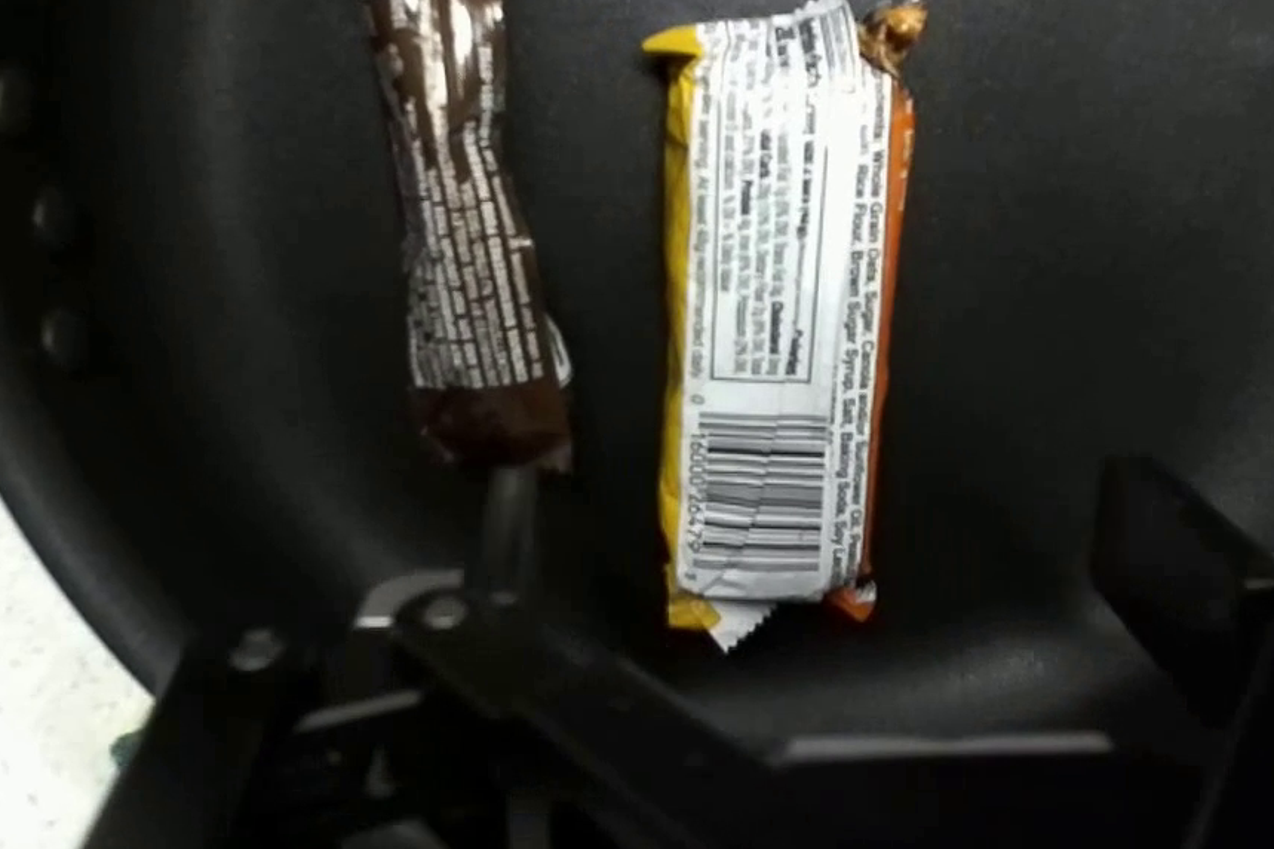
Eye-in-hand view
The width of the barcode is 0.022m.
